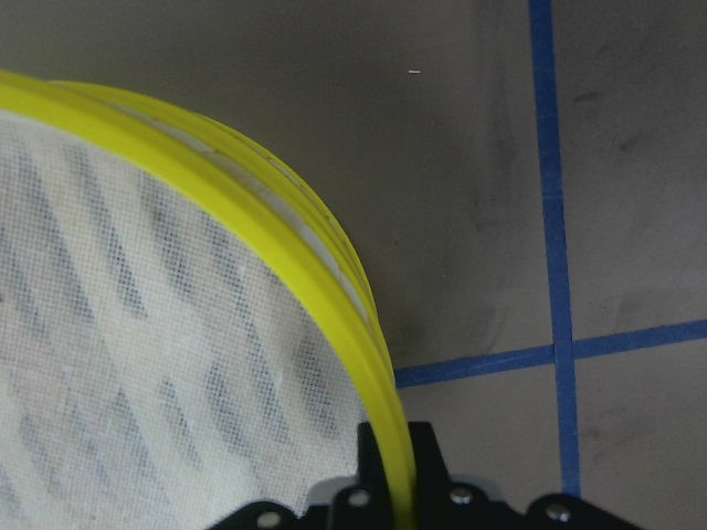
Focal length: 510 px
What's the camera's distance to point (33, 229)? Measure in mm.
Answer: 170mm, roughly.
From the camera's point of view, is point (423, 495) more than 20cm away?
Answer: No.
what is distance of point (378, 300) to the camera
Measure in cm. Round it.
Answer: Somewhere near 24cm.
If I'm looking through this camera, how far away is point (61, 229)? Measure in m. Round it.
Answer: I'd say 0.17m.
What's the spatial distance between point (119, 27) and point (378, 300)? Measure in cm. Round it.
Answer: About 16cm.
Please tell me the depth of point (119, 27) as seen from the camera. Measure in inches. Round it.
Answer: The depth is 8in.
